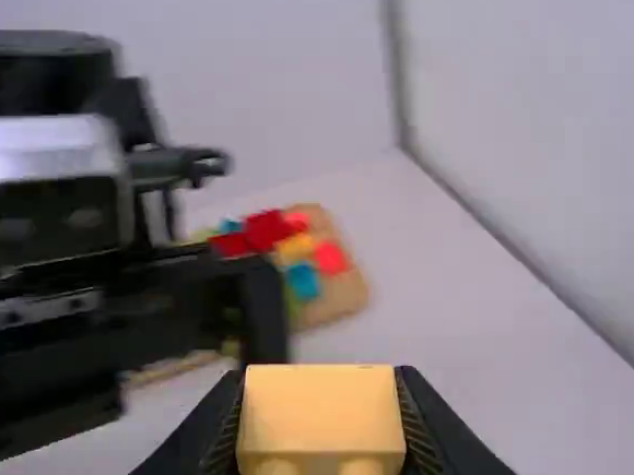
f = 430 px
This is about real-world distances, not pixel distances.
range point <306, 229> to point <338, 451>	57.4 centimetres.
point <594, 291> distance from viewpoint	42.9 centimetres.
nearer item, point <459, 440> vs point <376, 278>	Point <459, 440>.
